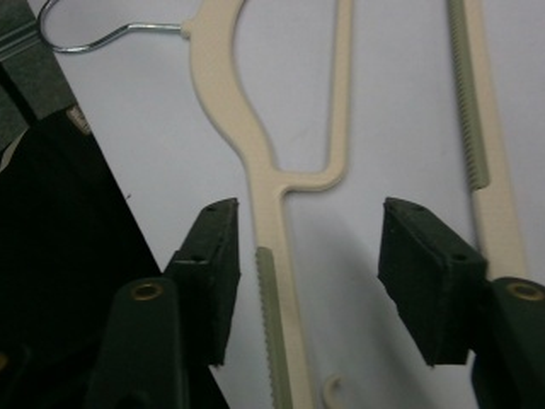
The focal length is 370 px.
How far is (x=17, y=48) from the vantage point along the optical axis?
3.648ft

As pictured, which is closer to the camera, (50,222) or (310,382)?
(310,382)

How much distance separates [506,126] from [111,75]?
16.3 cm

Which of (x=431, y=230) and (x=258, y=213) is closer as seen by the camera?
(x=431, y=230)

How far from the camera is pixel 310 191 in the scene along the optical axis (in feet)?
0.44

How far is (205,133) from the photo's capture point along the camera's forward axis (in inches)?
5.82

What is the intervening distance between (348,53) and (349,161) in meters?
0.05

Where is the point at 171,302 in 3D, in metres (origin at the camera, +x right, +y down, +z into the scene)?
(-0.017, 0.017, 0.064)

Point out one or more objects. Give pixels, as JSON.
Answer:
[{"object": "hanger", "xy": [263, 171]}]

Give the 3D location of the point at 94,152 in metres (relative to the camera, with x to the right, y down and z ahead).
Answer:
(-0.118, -0.034, 0.247)

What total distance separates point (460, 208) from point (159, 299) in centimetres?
10.6

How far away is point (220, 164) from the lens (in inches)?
5.58

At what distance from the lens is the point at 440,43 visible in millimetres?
153

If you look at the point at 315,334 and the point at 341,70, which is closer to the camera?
the point at 315,334

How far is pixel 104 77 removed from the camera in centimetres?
16.4

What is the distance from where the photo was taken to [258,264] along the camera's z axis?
124 mm

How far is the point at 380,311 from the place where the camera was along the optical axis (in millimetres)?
116
